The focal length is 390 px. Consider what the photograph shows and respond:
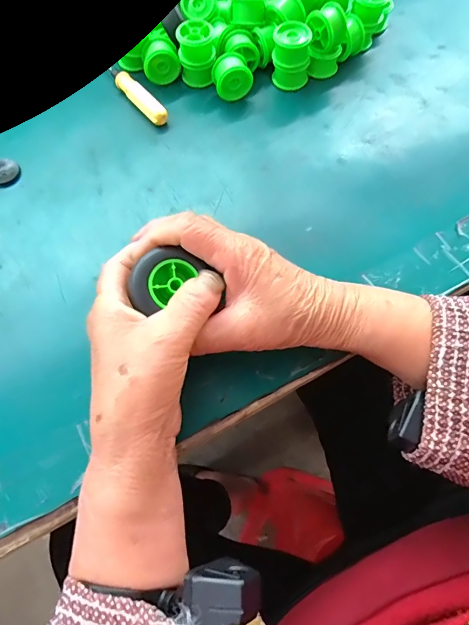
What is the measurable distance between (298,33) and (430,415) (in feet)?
1.094

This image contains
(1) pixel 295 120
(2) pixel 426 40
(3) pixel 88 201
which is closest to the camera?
(3) pixel 88 201

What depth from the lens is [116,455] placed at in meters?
0.191

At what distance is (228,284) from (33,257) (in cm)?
17.4

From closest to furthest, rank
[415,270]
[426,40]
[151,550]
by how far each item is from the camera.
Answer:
1. [151,550]
2. [415,270]
3. [426,40]

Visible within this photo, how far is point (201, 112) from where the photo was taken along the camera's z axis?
0.375 meters

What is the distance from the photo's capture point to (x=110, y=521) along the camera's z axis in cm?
18.9

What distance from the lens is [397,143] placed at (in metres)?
0.348

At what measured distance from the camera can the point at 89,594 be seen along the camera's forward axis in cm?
18.1

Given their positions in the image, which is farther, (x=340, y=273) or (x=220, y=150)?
(x=220, y=150)

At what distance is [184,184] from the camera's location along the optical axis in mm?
337

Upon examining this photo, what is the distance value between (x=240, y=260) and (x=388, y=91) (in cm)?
27.1

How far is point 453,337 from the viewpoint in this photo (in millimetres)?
221

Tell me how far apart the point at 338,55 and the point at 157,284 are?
0.310 m

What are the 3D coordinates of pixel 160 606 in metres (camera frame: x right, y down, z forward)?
(-0.035, 0.140, 0.187)

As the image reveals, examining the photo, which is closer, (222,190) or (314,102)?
(222,190)

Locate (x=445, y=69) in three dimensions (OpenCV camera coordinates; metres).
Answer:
(0.204, -0.236, 0.382)

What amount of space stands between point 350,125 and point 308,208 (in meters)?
0.105

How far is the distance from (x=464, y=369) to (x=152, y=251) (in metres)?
0.185

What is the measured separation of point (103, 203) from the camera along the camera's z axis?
1.061ft

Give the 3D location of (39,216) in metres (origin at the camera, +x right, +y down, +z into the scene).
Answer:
(-0.159, -0.078, 0.321)

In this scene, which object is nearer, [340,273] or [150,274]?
[150,274]

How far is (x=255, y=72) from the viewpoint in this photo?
1.269 feet
